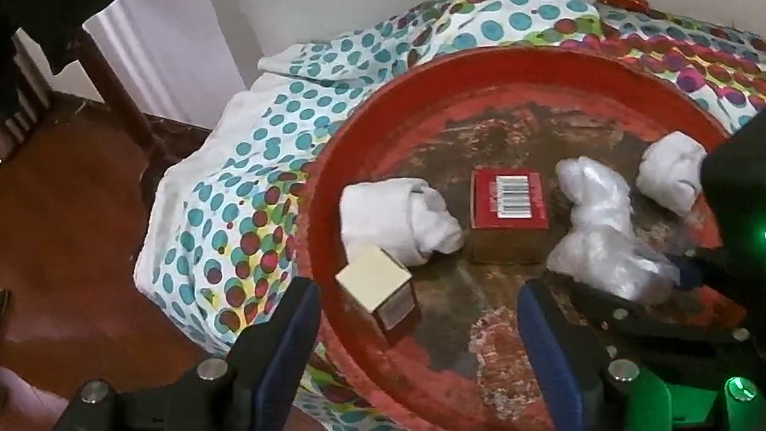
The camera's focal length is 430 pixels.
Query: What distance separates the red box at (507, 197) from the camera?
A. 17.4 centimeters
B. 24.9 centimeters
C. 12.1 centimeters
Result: B
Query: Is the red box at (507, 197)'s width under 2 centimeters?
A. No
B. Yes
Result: A
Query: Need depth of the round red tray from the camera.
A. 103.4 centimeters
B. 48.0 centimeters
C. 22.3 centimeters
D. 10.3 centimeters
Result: C
